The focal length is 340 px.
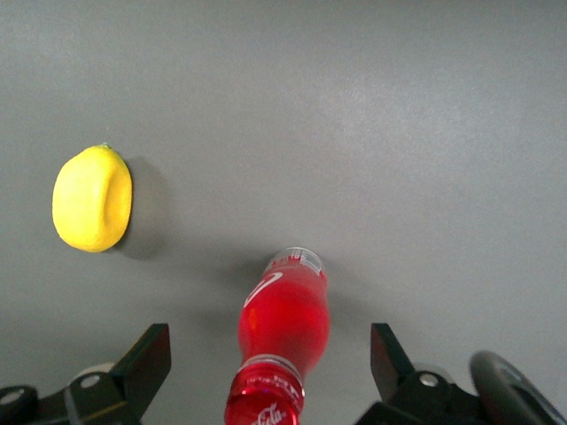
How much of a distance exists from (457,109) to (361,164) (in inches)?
3.49

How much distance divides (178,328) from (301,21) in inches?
11.22

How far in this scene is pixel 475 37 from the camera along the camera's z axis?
0.887 ft

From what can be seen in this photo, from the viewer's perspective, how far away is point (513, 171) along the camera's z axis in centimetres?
27.8

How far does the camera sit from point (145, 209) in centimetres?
29.8

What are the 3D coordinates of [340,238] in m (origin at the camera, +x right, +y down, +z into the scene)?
(0.045, 0.022, 0.291)

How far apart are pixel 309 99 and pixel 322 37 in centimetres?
5.1

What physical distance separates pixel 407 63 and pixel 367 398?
0.953 feet

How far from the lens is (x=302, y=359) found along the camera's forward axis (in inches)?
5.80

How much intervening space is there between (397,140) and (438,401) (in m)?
0.230

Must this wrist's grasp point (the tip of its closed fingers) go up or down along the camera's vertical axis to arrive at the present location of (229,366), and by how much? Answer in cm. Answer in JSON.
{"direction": "down", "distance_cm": 8.5}

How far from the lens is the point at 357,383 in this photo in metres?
0.302

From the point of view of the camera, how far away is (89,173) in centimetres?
25.2

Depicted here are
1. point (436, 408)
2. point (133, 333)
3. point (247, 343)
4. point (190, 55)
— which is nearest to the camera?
point (436, 408)

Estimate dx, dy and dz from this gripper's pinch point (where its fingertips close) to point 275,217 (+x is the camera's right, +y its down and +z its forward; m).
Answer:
(-0.001, -0.050, 0.138)

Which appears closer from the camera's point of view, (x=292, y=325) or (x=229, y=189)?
(x=292, y=325)

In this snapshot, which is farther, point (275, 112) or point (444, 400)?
point (275, 112)

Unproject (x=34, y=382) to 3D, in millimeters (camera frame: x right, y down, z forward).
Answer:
(-239, 160, 320)

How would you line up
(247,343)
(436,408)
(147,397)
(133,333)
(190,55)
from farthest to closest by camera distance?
(133,333) > (190,55) > (247,343) > (147,397) > (436,408)

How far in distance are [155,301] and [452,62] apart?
1.063ft

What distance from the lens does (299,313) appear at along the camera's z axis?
166 millimetres

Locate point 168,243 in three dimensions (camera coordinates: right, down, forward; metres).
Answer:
(-0.104, 0.026, 0.300)

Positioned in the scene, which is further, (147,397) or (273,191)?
(273,191)

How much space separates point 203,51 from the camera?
0.284 meters

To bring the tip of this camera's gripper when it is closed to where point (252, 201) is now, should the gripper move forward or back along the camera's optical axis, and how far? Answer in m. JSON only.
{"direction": "forward", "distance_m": 0.137}

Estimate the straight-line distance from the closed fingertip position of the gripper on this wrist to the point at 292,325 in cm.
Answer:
1.3

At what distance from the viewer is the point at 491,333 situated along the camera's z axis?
0.291 m
